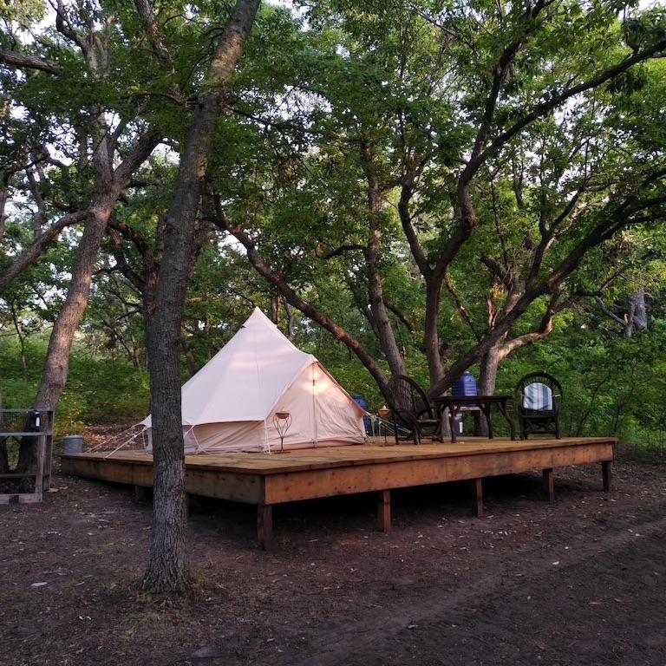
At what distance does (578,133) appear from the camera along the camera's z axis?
26.7 ft

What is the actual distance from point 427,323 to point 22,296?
1025 centimetres

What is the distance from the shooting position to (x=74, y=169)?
11055 millimetres

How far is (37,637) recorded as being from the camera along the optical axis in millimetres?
2887

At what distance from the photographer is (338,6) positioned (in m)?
8.22

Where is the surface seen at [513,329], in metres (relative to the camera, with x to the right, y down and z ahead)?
(4.11, -0.09, 12.98)

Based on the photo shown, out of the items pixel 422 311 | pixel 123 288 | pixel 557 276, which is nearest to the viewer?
pixel 557 276

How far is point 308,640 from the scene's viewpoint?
291 cm

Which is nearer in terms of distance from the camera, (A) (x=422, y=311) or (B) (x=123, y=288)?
(A) (x=422, y=311)

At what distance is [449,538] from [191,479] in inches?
98.2

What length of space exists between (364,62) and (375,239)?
3.11 meters

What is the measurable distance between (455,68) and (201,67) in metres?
4.67

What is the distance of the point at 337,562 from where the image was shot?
172 inches

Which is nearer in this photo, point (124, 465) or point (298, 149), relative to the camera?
point (298, 149)

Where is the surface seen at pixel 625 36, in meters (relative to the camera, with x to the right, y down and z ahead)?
(3.06, -3.10, 5.98)

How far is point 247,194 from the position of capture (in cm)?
731

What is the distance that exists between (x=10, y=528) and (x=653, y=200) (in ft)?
27.5

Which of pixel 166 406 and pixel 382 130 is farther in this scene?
pixel 382 130

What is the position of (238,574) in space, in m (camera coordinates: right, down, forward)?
(-0.65, 1.66, 3.93)

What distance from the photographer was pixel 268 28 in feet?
23.5

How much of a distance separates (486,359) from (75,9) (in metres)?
8.58

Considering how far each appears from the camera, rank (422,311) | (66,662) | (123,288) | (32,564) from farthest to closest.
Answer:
(123,288) → (422,311) → (32,564) → (66,662)

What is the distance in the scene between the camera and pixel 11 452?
34.6 feet
